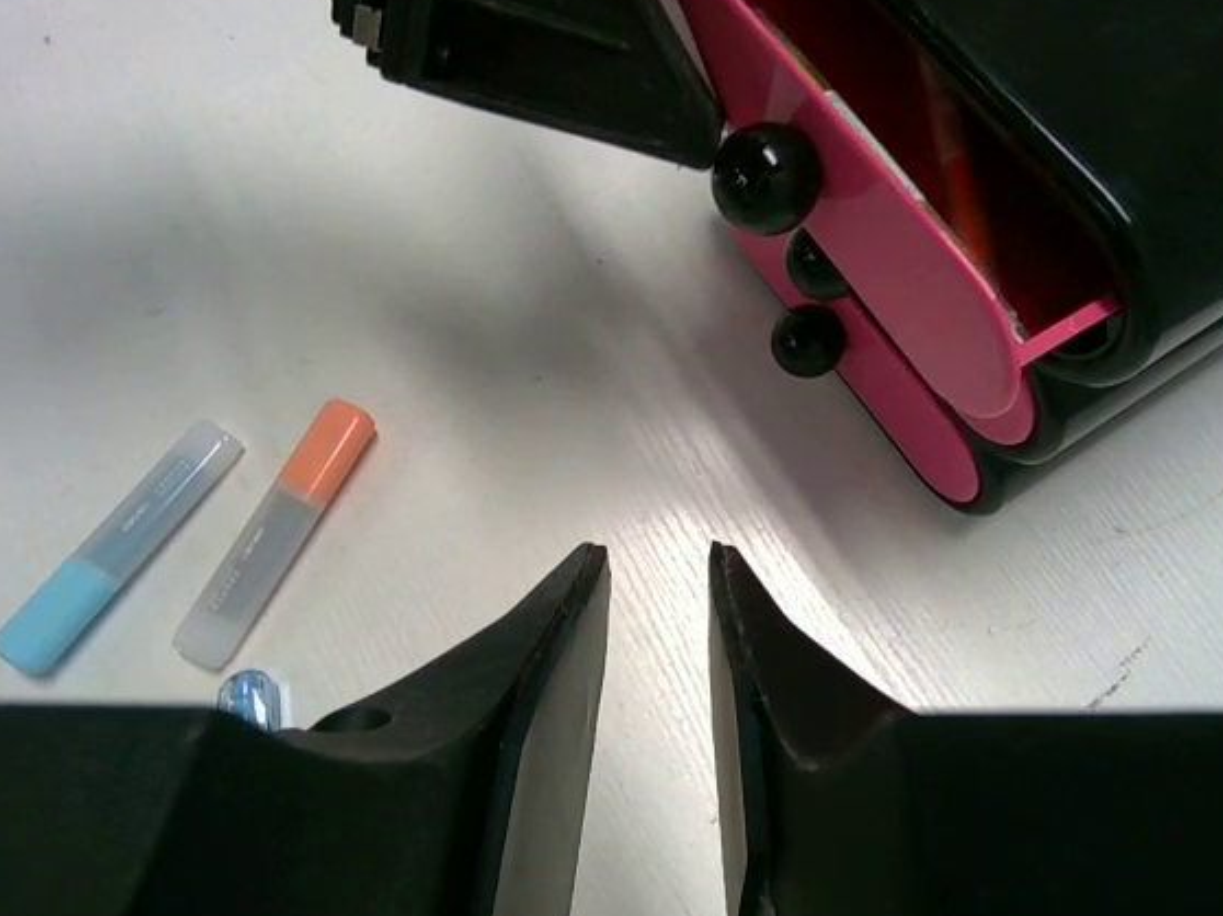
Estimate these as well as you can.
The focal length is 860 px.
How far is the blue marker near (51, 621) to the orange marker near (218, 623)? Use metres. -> 0.065 m
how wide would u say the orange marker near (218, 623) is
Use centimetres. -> 2.4 cm
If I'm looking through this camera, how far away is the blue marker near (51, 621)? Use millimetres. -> 334 mm
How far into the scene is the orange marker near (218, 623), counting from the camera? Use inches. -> 13.3 in
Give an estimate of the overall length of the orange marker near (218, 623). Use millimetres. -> 118 mm
